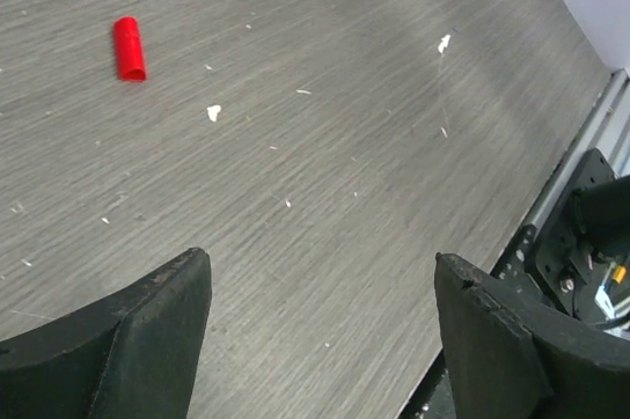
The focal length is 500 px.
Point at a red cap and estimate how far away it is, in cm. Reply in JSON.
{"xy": [127, 46], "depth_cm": 24.1}
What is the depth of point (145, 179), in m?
0.233
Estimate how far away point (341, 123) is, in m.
0.319
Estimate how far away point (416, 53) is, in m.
0.389
